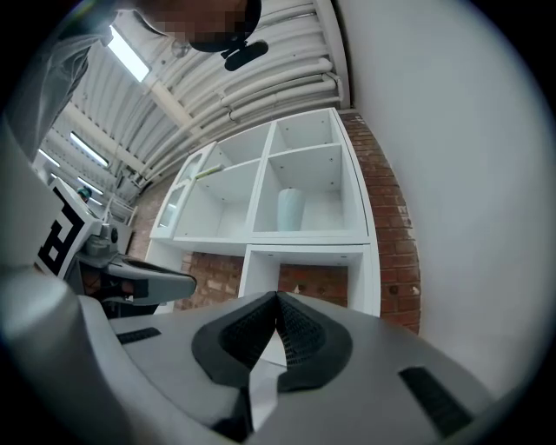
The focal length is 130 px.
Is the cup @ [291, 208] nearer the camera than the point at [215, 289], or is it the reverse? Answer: cup @ [291, 208]
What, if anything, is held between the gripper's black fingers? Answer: Nothing clearly visible
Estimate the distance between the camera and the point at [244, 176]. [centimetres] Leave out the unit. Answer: 54.4
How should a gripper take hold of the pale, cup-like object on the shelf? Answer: Gently, around its sides
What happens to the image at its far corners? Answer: They darken to black
